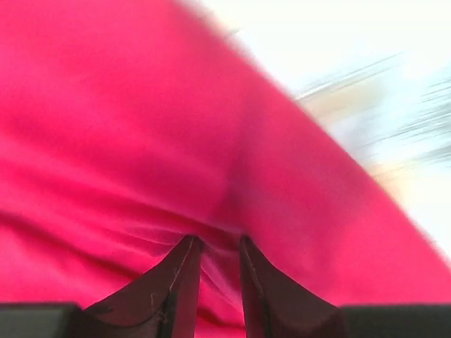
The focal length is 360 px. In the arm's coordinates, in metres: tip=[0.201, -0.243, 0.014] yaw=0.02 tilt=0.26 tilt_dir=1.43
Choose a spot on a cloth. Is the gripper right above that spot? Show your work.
Cloth: at (105, 132)
Going straight down, the gripper lands at: (217, 242)
Error right in the picture ≈ -0.038 m
Error up in the picture ≈ 0.051 m
Picture right, in the arm's axes = (cos(yaw), sin(yaw)) = (cos(0.02), sin(0.02)) = (1.000, 0.020)
Picture up, in the arm's axes = (-sin(yaw), cos(yaw)) = (-0.020, 1.000)
Move = error right × picture right + error up × picture up = -0.038 × (1.000, 0.020) + 0.051 × (-0.020, 1.000) = (-0.039, 0.050) m
Goal = tip + move = (0.201, -0.243) + (-0.039, 0.050) = (0.162, -0.193) m
Distance to move = √((-0.039)² + 0.050²) = 0.063 m
Lined up (within 0.02 m)? 0.063 ≥ 0.02, so no
